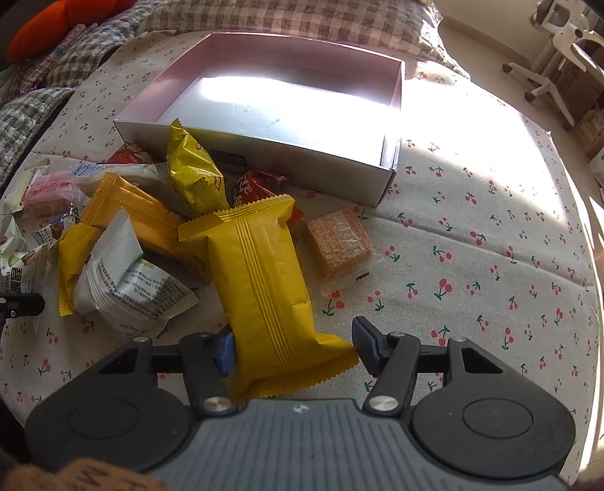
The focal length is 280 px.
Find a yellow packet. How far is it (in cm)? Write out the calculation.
Location: (246, 244)
Endpoints: (237, 207), (300, 389)
Apparent span = sqrt((300 - 237)**2 + (389 - 207)**2) = 193 px
True span ~ 9.2 cm
Distance = focal length * true span / apparent span = 280 * 9.2 / 193 = 13.3 cm
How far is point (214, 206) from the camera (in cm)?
17.0
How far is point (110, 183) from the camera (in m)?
0.159
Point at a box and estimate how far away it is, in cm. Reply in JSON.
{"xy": [309, 111], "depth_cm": 26.3}
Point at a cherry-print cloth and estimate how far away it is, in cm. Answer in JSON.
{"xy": [476, 230], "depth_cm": 21.7}
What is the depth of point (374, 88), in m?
0.286
